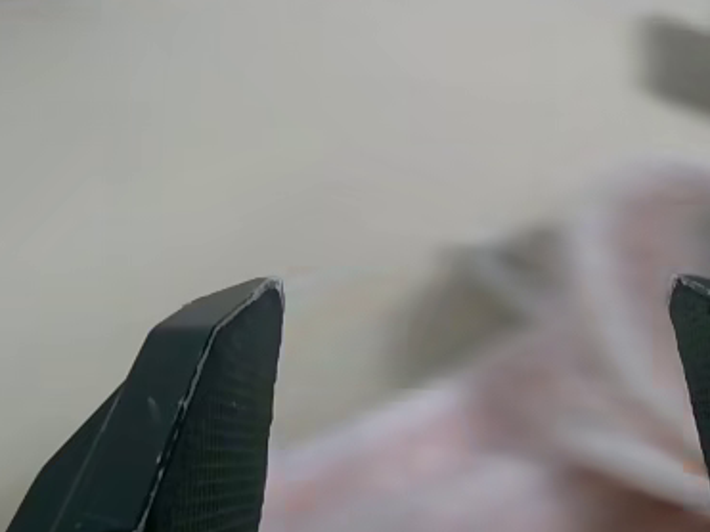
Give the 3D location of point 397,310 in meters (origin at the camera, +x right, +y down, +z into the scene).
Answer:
(0.013, 0.013, 0.224)

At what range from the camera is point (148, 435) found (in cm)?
6.7

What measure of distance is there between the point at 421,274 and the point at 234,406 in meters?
0.161

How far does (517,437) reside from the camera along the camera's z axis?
0.621 feet

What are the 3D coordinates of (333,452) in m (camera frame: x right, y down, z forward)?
(-0.005, 0.044, 0.181)

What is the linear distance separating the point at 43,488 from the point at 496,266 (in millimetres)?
193

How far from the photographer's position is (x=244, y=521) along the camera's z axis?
0.084 m

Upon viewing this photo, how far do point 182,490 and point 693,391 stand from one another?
0.067 metres

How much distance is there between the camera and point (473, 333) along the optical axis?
0.718 ft

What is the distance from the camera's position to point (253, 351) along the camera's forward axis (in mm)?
93

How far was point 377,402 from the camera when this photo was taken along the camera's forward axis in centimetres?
19.6

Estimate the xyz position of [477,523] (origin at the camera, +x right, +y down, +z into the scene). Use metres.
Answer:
(0.028, 0.058, 0.170)

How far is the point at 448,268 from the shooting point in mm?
243

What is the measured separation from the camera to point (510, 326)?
8.74 inches

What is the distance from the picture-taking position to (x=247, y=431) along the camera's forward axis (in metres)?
0.088
